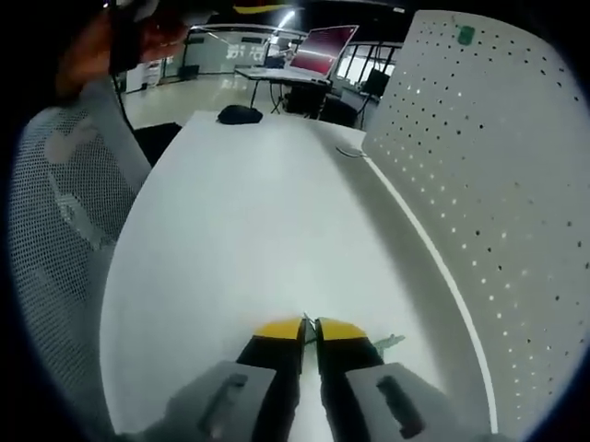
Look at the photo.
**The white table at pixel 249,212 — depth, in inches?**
Approximately 8 inches.

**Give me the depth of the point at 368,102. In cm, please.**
I'd say 203 centimeters.

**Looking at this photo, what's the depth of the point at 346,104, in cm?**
I'd estimate 210 centimeters.

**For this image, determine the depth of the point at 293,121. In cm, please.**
That's 45 centimeters.

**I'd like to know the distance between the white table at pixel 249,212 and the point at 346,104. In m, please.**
Just about 2.50 meters.

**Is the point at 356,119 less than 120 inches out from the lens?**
Yes.

